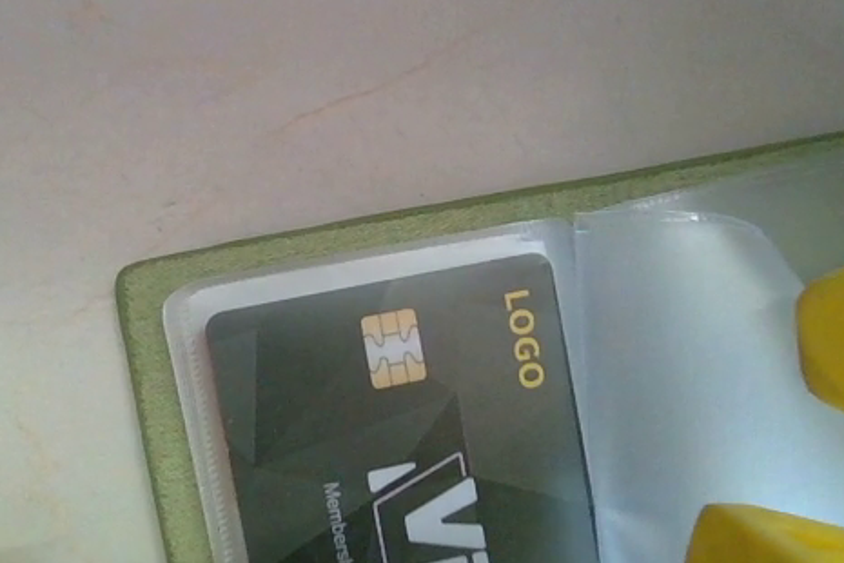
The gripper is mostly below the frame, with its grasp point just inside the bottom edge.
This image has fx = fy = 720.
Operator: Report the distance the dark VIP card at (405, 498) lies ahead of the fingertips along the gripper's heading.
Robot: 17mm
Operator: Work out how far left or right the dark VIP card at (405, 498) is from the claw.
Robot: 12mm to the right
